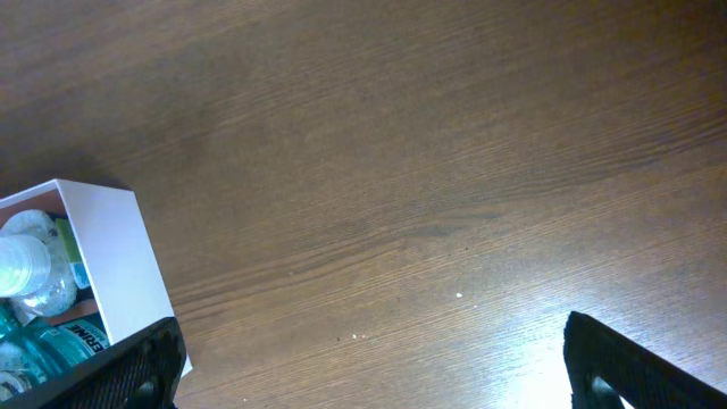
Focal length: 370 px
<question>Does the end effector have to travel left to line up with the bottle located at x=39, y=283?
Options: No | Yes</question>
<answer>Yes</answer>
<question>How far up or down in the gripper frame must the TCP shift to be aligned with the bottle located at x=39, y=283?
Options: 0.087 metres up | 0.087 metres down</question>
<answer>0.087 metres down</answer>
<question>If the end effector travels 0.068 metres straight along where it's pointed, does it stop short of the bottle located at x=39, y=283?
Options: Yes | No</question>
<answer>Yes</answer>
